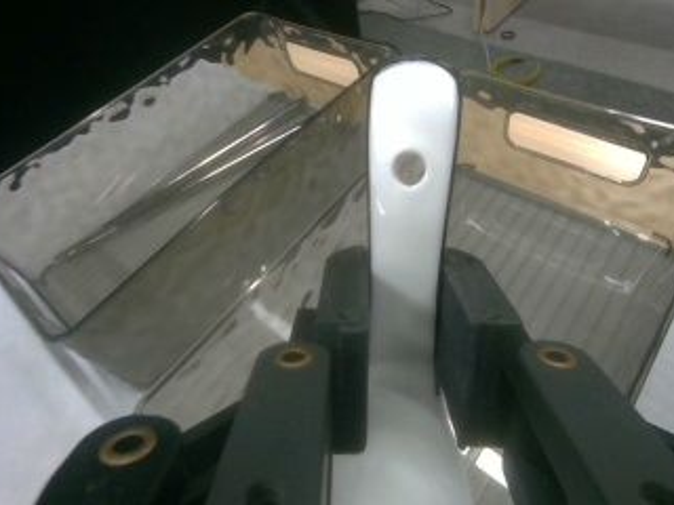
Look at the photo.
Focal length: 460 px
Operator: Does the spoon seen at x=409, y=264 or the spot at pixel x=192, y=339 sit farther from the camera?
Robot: spot at pixel x=192, y=339
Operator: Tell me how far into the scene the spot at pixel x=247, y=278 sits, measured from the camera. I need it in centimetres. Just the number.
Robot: 29.7
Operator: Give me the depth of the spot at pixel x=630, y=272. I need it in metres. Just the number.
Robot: 0.258
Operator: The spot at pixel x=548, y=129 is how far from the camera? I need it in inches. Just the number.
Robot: 10.5
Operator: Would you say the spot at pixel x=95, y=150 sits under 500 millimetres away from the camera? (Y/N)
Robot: Y
